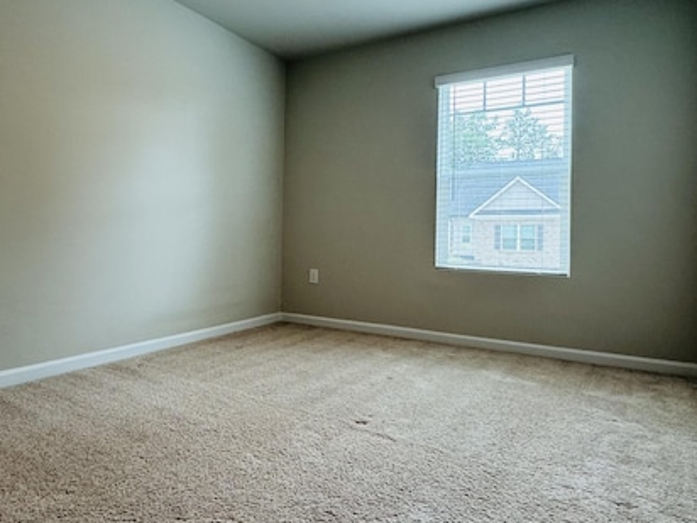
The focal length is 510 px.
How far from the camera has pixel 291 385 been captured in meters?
2.73

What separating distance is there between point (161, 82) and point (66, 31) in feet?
2.38

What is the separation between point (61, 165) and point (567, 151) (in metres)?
3.18

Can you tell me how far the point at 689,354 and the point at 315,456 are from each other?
2597mm

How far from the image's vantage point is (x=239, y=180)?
404 centimetres

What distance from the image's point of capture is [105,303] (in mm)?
2911

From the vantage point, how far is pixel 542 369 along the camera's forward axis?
11.0ft

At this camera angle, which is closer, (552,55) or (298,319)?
(552,55)

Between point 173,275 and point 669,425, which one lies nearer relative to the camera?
point 669,425

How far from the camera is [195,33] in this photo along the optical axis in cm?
351

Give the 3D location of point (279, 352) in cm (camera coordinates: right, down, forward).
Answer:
(-48, 61, 344)

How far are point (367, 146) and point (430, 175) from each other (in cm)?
58

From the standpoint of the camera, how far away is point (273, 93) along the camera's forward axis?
4441mm

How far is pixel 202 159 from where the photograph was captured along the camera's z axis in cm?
363

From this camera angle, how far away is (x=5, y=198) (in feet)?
7.63

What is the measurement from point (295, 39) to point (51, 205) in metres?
2.47

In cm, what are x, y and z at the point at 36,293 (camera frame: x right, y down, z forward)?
(-166, 17, 251)

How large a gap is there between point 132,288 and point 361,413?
5.48ft

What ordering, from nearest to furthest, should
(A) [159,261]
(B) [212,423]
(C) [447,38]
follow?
(B) [212,423]
(A) [159,261]
(C) [447,38]

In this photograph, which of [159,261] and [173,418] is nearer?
[173,418]

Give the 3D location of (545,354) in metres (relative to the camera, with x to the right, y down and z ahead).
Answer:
(1.28, 0.61, 3.72)

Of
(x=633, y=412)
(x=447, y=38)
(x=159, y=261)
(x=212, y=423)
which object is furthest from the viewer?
(x=447, y=38)

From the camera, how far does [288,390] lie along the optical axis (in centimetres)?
264
